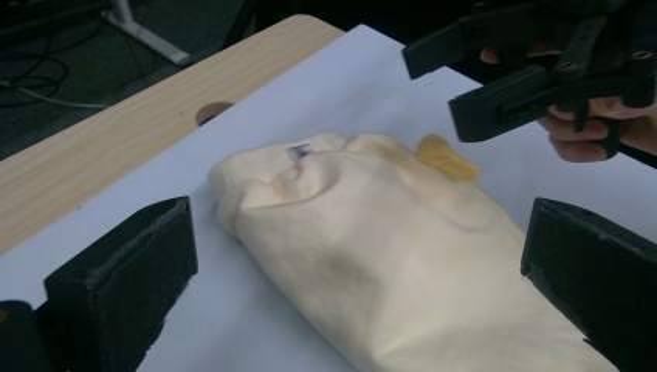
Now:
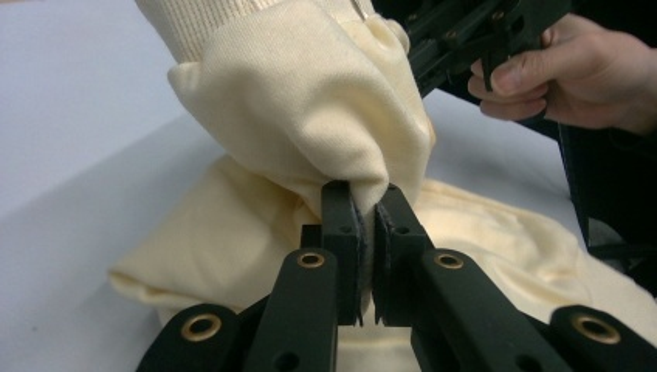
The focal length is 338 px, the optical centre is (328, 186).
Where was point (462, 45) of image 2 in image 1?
moved
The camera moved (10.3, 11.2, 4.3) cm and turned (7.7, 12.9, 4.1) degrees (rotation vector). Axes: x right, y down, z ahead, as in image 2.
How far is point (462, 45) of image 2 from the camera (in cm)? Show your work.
Same point in image 1: it moved, so can't triangulate
Estimated depth ≈ 16.8 cm
